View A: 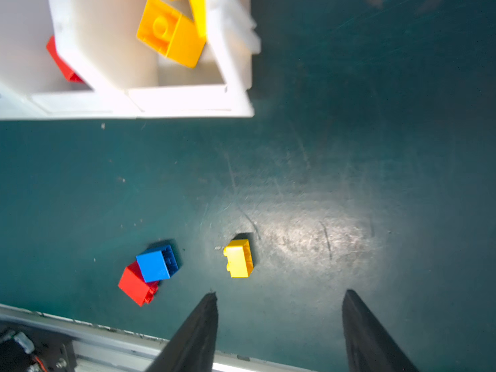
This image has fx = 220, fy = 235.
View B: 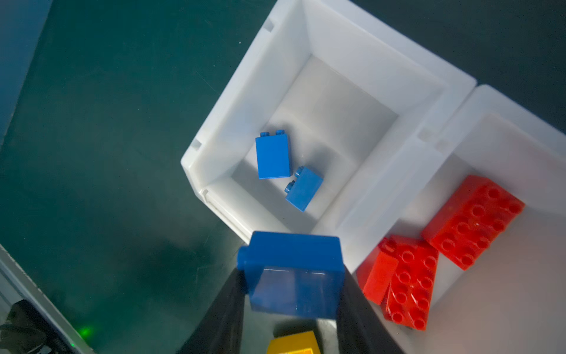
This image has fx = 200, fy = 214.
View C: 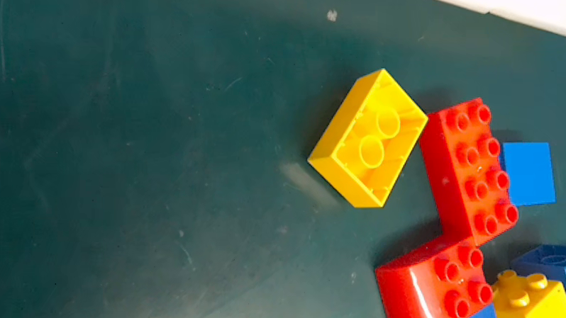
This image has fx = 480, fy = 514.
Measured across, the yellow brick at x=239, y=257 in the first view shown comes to 0.025 m.
